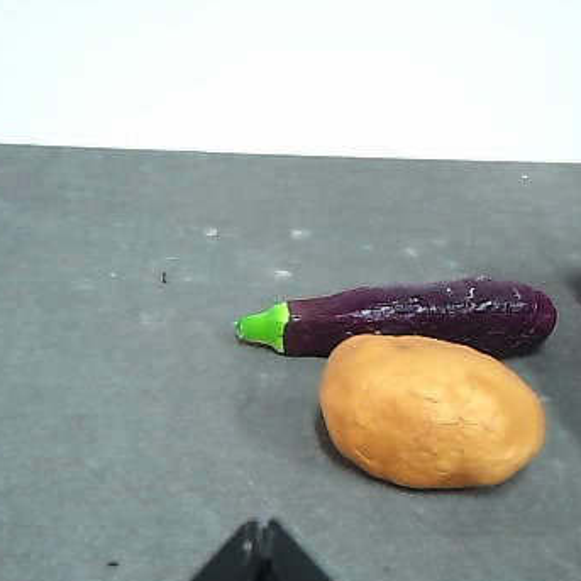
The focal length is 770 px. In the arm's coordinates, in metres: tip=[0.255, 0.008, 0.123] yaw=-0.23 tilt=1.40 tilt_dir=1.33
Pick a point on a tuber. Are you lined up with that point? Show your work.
Tuber: pixel (431, 410)
Going straight down, the gripper lands: below the picture
Offset right in the picture ≈ 0.070 m
Offset up in the picture ≈ 0.152 m
Picture right, in the arm's axes = (cos(yaw), sin(yaw)) = (cos(-0.23), sin(-0.23)) = (0.974, -0.228)
Picture up, in the arm's axes = (-sin(yaw), cos(yaw)) = (0.228, 0.974)
Move = offset right * picture right + offset up * picture up = 0.070 * (0.974, -0.228) + 0.152 * (0.228, 0.974) = (0.103, 0.132) m
Goal = tip + move = (0.255, 0.008) + (0.103, 0.132) = (0.358, 0.140) m
Distance to move = sqrt(0.103^2 + 0.132^2) = 0.167 m
Lined up (within 0.02 m)? 0.167 >= 0.02, so no
